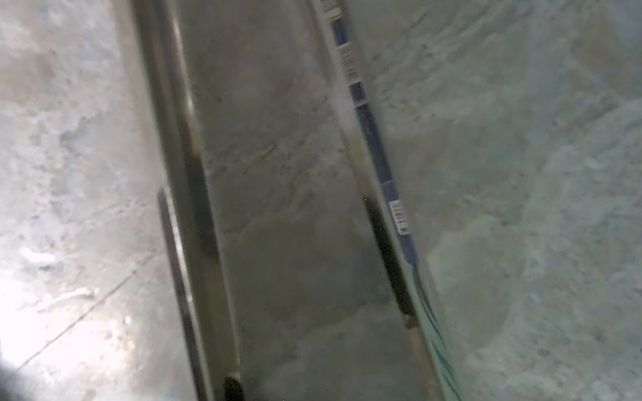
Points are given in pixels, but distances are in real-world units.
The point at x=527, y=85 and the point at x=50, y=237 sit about 8.5 centimeters from each other.
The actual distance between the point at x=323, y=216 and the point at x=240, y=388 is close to 3.4 centimeters.
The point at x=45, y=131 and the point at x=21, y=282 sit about 2.8 centimeters from each other.
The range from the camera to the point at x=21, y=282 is 8.4 centimeters.
